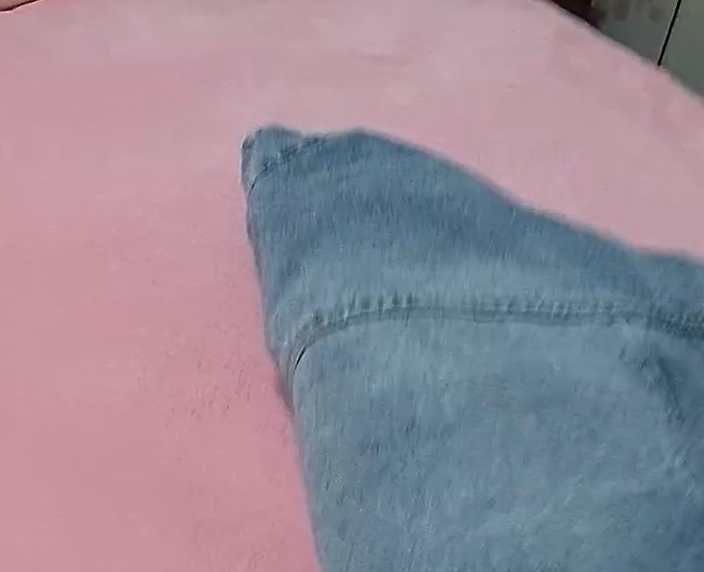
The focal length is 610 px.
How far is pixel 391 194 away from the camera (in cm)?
28.2

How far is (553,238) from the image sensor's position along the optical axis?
278 mm

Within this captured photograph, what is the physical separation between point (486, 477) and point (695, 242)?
33.0 centimetres

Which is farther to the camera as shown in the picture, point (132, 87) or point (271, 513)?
point (132, 87)

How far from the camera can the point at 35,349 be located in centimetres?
29.7

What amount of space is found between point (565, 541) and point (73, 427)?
0.717 feet

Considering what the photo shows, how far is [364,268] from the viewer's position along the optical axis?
249 mm

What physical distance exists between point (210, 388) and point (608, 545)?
18.8 centimetres

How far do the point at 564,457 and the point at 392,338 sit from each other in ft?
0.246

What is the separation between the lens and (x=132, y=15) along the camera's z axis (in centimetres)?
77.7

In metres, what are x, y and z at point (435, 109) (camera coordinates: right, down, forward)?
(0.072, -0.163, 0.536)

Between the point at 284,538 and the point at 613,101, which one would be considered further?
the point at 613,101

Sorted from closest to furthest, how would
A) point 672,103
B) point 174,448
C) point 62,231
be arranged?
point 174,448 < point 62,231 < point 672,103

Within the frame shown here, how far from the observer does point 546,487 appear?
0.594 feet

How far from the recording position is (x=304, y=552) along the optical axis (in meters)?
0.216

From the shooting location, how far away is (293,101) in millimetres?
534

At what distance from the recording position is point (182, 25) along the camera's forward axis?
28.61 inches

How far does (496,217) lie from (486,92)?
34.6 cm

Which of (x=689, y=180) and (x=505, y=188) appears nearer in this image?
(x=505, y=188)

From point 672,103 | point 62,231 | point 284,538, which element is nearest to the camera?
point 284,538

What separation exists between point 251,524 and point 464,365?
104 millimetres

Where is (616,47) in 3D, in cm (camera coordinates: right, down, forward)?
(36.6, -36.6, 78.4)

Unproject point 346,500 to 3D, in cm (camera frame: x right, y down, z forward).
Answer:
(-0.2, 6.8, 18.6)
